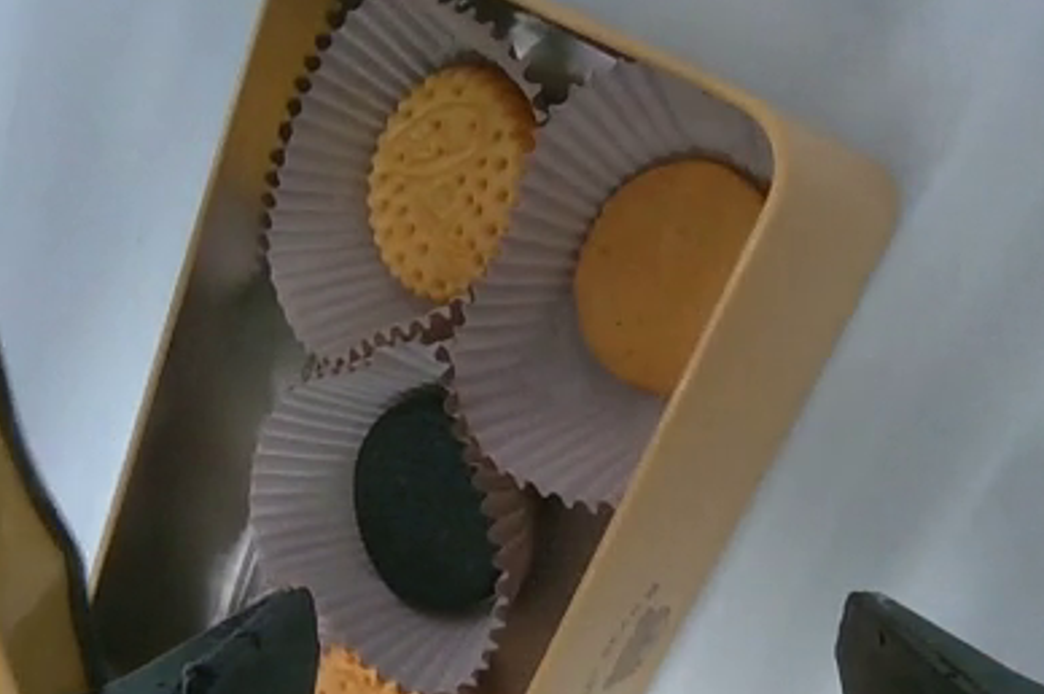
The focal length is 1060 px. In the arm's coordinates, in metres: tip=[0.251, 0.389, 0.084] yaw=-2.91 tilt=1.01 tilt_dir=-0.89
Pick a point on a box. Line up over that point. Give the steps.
Box: pixel (612, 593)
Going straight down, the gripper lands at: (771, 573)
Offset right in the picture ≈ -0.009 m
Offset up in the picture ≈ 0.000 m
Picture right, in the arm's axes = (cos(yaw), sin(yaw)) = (cos(-2.91), sin(-2.91)) = (-0.973, -0.230)
Picture up, in the arm's axes = (-sin(yaw), cos(yaw)) = (0.230, -0.973)
Move = offset right · picture right + offset up · picture up = -0.009 · (-0.973, -0.230) + 0.000 · (0.230, -0.973) = (0.009, 0.002) m
Target = tip + move = (0.251, 0.389) + (0.009, 0.002) = (0.260, 0.391) m
Length of the move = √(0.009² + 0.002²) = 0.009 m
Lined up before moving (within 0.02 m)? 0.009 < 0.02, so yes
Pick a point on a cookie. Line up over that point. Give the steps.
Cookie: pixel (660, 251)
Going straight down, the gripper lands at: (771, 573)
Offset right in the picture ≈ -0.014 m
Offset up in the picture ≈ 0.061 m
Picture right, in the arm's axes = (cos(yaw), sin(yaw)) = (cos(-2.91), sin(-2.91)) = (-0.973, -0.230)
Picture up, in the arm's axes = (-sin(yaw), cos(yaw)) = (0.230, -0.973)
Move = offset right · picture right + offset up · picture up = -0.014 · (-0.973, -0.230) + 0.061 · (0.230, -0.973) = (0.028, -0.056) m
Target = tip + move = (0.251, 0.389) + (0.028, -0.056) = (0.279, 0.333) m
Length of the move = √(0.028² + (-0.056)²) = 0.063 m
Lined up before moving (within 0.02 m)? 0.063 ≥ 0.02, so no
